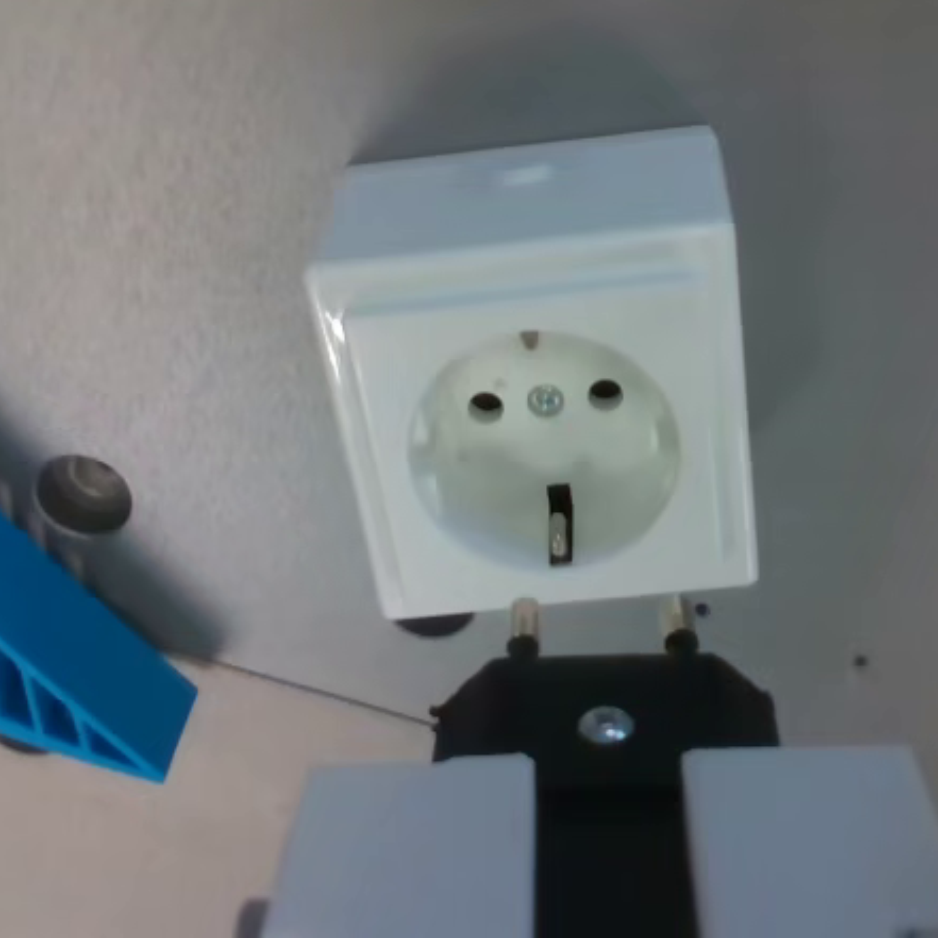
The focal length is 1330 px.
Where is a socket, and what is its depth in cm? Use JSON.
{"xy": [526, 305], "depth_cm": 17.7}
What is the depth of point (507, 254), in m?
0.176
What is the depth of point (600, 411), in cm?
20.2
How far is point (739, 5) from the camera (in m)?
0.202
